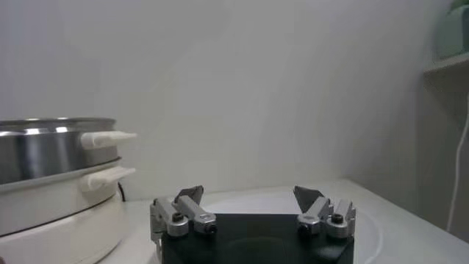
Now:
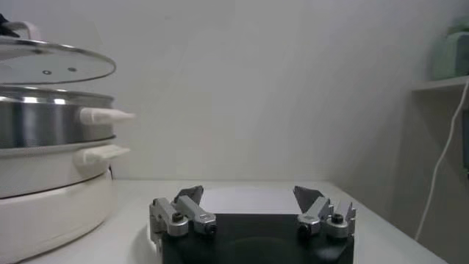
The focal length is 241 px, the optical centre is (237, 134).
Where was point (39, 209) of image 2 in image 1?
[48, 240]
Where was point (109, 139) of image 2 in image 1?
[114, 161]
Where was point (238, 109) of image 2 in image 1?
[242, 116]
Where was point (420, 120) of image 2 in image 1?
[433, 103]
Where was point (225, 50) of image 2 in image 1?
[222, 59]
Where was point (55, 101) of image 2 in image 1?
[57, 129]
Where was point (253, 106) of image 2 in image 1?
[257, 111]
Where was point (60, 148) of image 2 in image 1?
[64, 176]
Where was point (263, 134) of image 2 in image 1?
[271, 138]
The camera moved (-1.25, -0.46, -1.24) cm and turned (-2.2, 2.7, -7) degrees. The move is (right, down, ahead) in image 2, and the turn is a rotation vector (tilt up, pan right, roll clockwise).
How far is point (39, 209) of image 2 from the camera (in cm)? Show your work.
In image 1: (48, 240)
Lens distortion: small
With the camera's turn undone = (48, 240) rotated by (2.2, -2.7, 7) degrees = (20, 208)
Shift in x = 20 - 39 = -19 px
Pixels from centre = 20 - 237 = -217 px
Depth = (focal length * move right - pixels from centre * move ahead) / shift = (241 * (-1.25) - (-217) * (-1.24)) / (-19) = (-301.25 - 269.08) / (-19) = -570.33 / (-19) = 30.0 cm
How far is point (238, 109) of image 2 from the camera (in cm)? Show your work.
In image 1: (242, 116)
Lens distortion: small
With the camera's turn undone = (242, 116) rotated by (2.2, -2.7, 7) degrees = (233, 107)
Shift in x = 233 - 238 = -5 px, too small to triangulate
Depth by eye: about 69.7 cm
